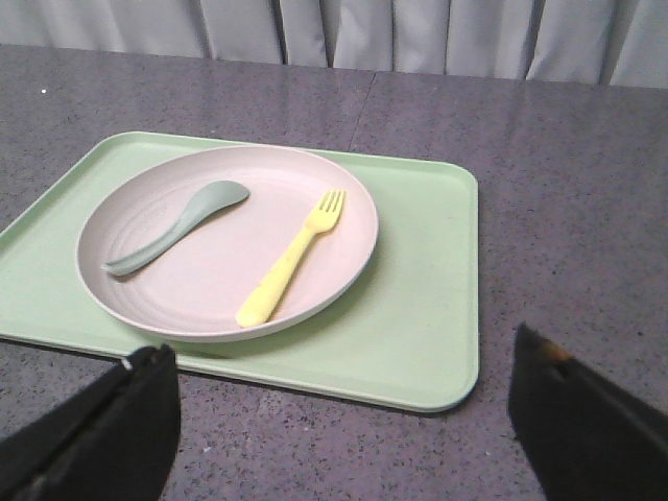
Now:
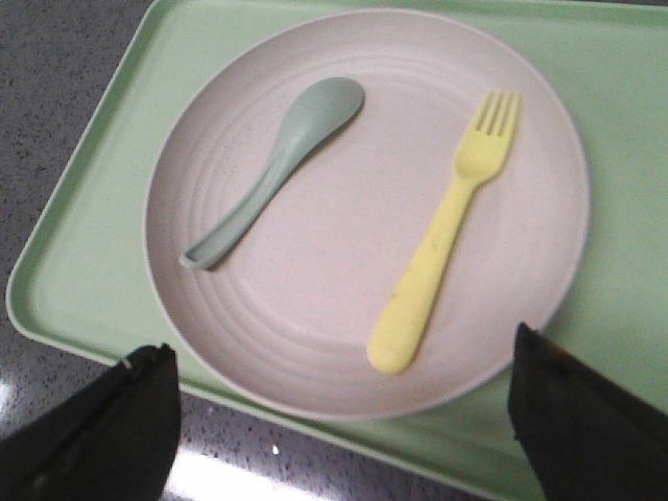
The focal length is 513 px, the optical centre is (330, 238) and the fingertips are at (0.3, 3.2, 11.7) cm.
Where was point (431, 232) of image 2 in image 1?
[286, 252]
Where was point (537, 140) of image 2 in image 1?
[356, 217]
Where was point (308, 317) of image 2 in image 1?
[194, 306]
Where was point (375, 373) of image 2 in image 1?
[240, 328]
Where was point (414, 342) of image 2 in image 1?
[270, 308]
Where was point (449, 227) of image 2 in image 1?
[298, 250]
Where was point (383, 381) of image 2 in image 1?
[246, 330]
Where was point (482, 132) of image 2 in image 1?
[323, 210]
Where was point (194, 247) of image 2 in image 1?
[113, 263]
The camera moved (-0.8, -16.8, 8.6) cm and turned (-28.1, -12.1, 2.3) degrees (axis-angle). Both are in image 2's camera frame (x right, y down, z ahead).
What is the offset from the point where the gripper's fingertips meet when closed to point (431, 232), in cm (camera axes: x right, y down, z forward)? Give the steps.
Same point in image 1: (286, 252)
Lens distortion: small
Without the rotation = (286, 252) rotated by (28.1, 12.1, -2.3) degrees = (393, -20)
Parallax in y = -20 − 232 = -252 px
Pixels from centre = -20 − 238 = -258 px
Depth = (focal length × move down − pixels from centre × move ahead) ÷ parallax = (513 × (-16.8) − (-258) × 8.6) ÷ (-252) = (-8618.4 − (-2218.8)) ÷ (-252) = -6399.6 ÷ (-252) = 25.4 cm
Right of the camera = (x − centre x) × depth ÷ focal length = (431 − 330) × 25.4 ÷ 513 = 5.0 cm
Down from the camera = (y − centre y) × depth ÷ focal length = (232 − 238) × 25.4 ÷ 513 = -0.3 cm
From the fingertips = (right, down, depth) − fingertips = (5.0, -0.3, 25.4) − (0.3, 3.2, 11.7) = (4.7, -3.5, 13.7) cm
Is that point where the fingertips would close? no
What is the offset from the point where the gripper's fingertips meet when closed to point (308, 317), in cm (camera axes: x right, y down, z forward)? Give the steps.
Same point in image 1: (194, 306)
Lens distortion: small
Without the rotation = (194, 306) rotated by (28.1, 12.1, -2.3) degrees = (301, 50)
Parallax in y = 50 − 317 = -267 px
Pixels from centre = 50 − 238 = -188 px
Depth = (focal length × move down − pixels from centre × move ahead) ÷ parallax = (513 × (-16.8) − (-188) × 8.6) ÷ (-267) = (-8618.4 − (-1616.8)) ÷ (-267) = -7001.6 ÷ (-267) = 26.2 cm
Right of the camera = (x − centre x) × depth ÷ focal length = (308 − 330) × 26.2 ÷ 513 = -1.1 cm
Down from the camera = (y − centre y) × depth ÷ focal length = (317 − 238) × 26.2 ÷ 513 = 4.0 cm
From the fingertips = (right, down, depth) − fingertips = (-1.1, 4.0, 26.2) − (0.3, 3.2, 11.7) = (-1.4, 0.8, 14.5) cm
Is that point where the fingertips would close? no
